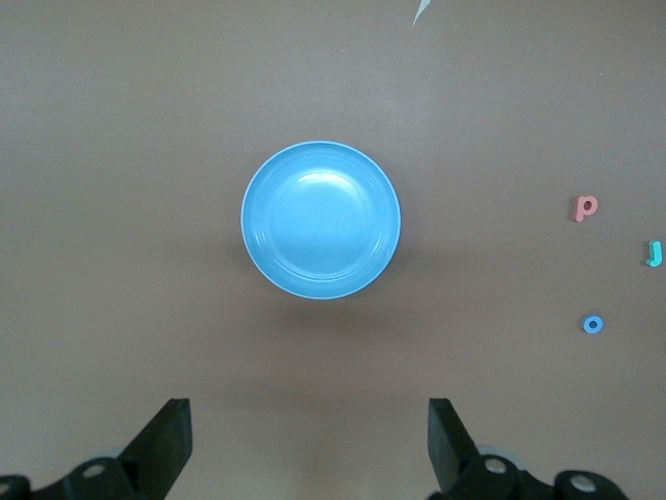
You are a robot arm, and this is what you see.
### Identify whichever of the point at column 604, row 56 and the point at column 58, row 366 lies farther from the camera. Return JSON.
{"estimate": "point at column 58, row 366"}

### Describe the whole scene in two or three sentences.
A round blue dish lies on a plain grey-brown surface, with three small colourful letter-shaped pieces off to the right. Two dark gripper fingers reach in from the bottom corners, and a small pale pointed shape shows at the top edge.

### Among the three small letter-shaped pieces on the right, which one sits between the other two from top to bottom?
The J-shaped piece

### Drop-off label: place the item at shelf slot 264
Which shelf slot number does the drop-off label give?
Slot 264

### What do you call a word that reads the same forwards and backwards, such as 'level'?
A palindrome

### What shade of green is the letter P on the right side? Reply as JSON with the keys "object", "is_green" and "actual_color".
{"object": "letter P", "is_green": false, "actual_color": "pink"}

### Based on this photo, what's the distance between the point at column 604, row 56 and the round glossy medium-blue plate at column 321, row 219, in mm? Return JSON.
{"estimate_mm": 388}

